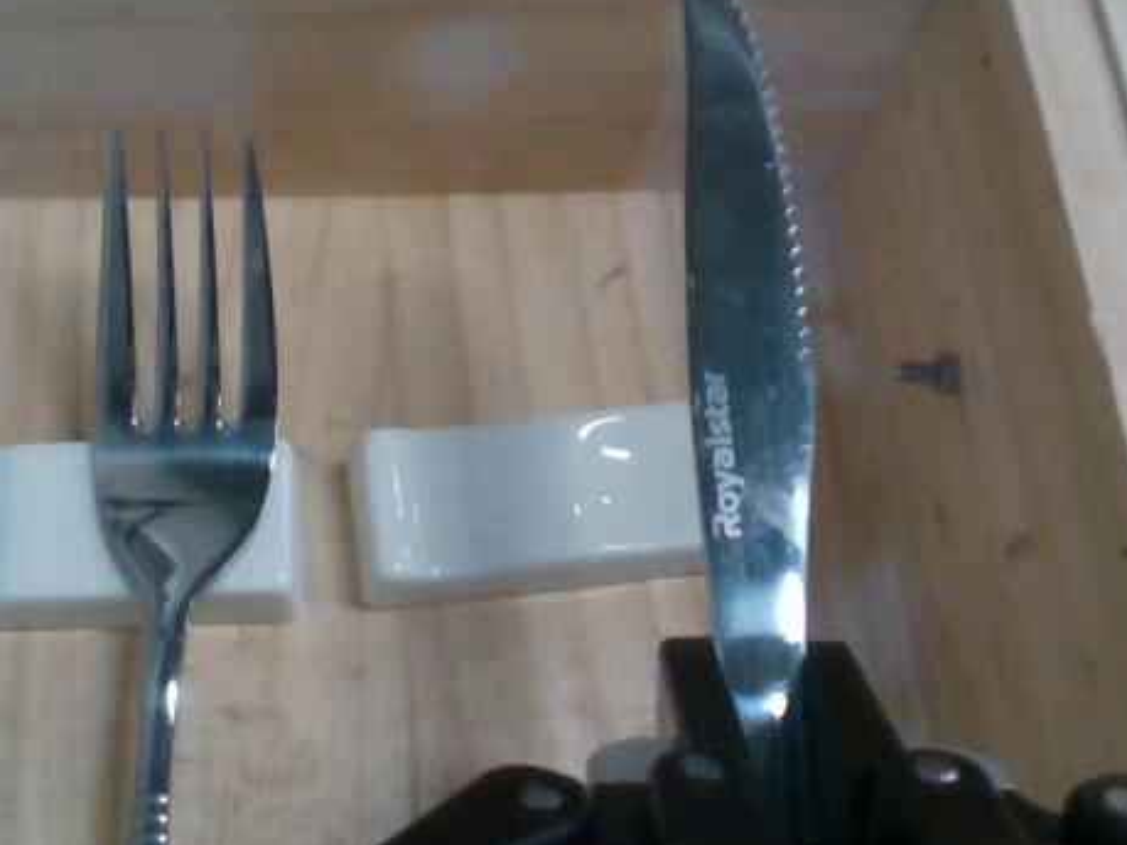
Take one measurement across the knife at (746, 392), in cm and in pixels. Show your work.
Physical size ≈ 1.5 cm
Edge pixels: (692, 394), (814, 390)
Size in the image = √((814 - 692)² + (394 - 390)²) = 122 px
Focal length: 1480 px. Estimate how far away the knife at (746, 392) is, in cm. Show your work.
Distance = focal length · physical size / size in the image = 1480 · 1.5 / 122 = 18.2 cm
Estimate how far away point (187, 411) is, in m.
0.274
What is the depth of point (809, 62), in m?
0.291
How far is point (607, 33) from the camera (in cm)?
27.8
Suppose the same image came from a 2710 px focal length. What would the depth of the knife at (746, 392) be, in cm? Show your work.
Distance = focal length · physical size / size in the image = 2710 · 1.5 / 122 = 33.3 cm
